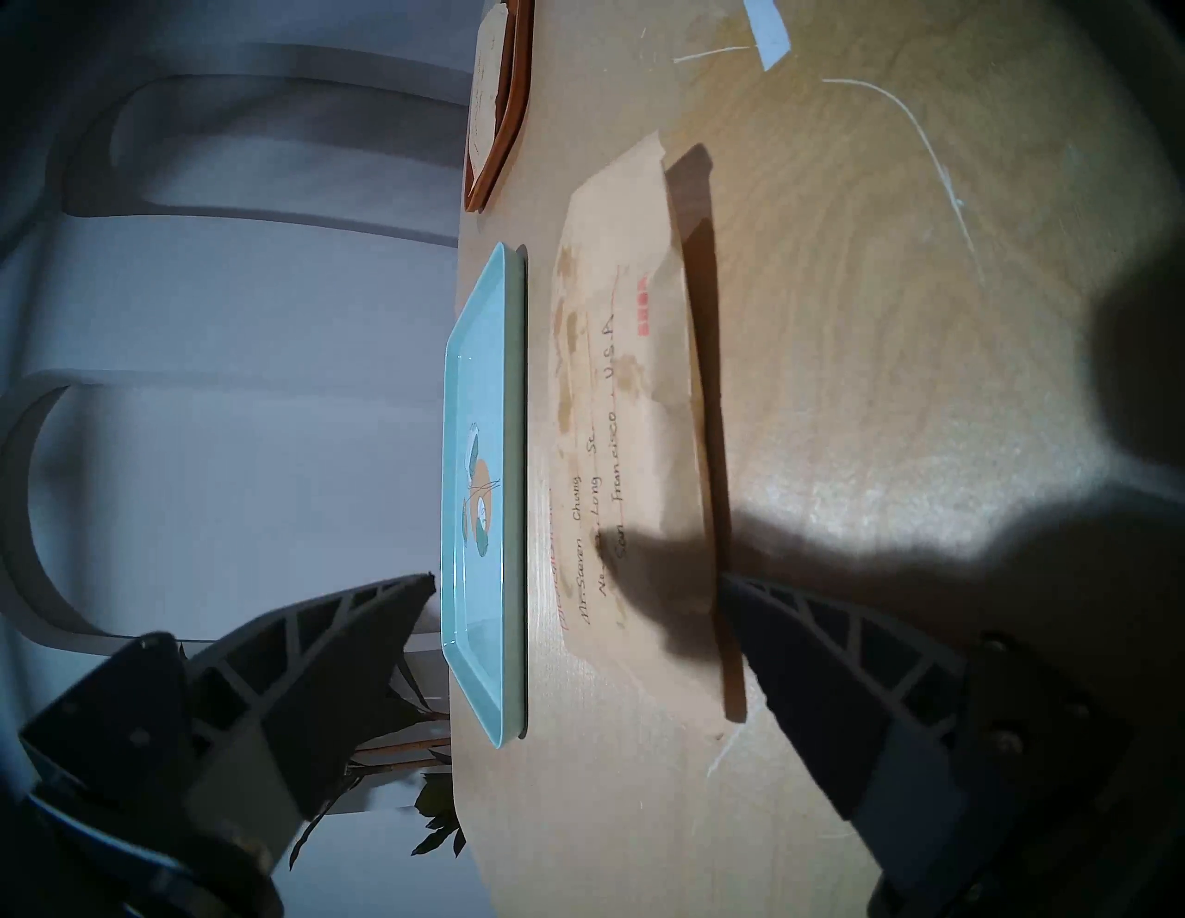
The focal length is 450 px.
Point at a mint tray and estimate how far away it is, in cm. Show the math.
Location: (486, 360)
Edges: (482, 272), (483, 728)
Span in pixels = √((483 − 482)² + (728 − 272)²) = 456 px
True span ≈ 34.4 cm
Depth = focal length × true span / span in pixels = 450 × 34.4 / 456 = 33.9 cm
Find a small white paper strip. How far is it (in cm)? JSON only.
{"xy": [766, 32], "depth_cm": 10.9}
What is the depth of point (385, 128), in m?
1.582
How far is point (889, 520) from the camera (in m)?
0.084
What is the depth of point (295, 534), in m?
1.345
